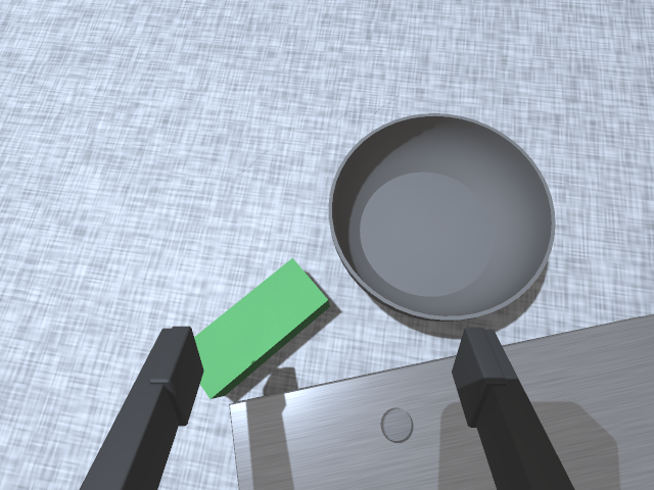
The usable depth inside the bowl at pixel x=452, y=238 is 3.1cm.
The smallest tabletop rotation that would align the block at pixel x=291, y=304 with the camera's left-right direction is 40°.
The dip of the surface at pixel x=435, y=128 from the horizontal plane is 83°.
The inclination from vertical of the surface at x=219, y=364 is 90°.
